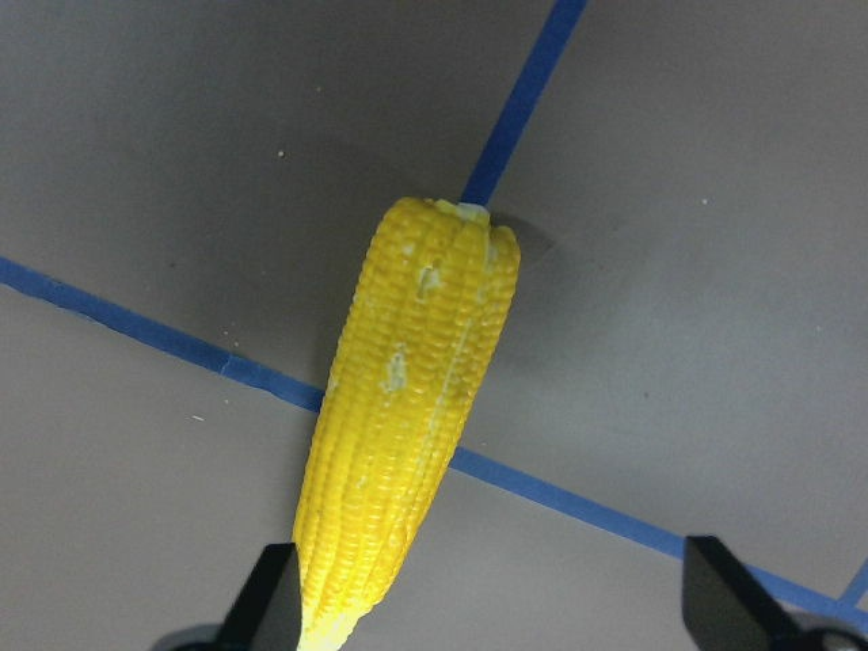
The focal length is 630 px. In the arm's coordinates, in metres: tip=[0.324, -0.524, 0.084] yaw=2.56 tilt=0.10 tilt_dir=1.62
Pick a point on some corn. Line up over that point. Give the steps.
Corn: pixel (436, 288)
Where the gripper would land: (456, 428)
Gap right in the image: about -0.010 m
Gap up in the image: about 0.062 m
Image right, in the arm's axes = (cos(yaw), sin(yaw)) = (cos(2.56), sin(2.56)) = (-0.836, 0.549)
Image up, in the arm's axes = (-sin(yaw), cos(yaw)) = (-0.549, -0.836)
Move = gap right * image right + gap up * image up = -0.010 * (-0.836, 0.549) + 0.062 * (-0.549, -0.836) = (-0.026, -0.057) m
Target = tip + move = (0.324, -0.524) + (-0.026, -0.057) = (0.298, -0.581) m
Length of the move = sqrt((-0.026)^2 + (-0.057)^2) = 0.063 m
Lined up before moving (within 0.02 m)? 0.063 >= 0.02, so no
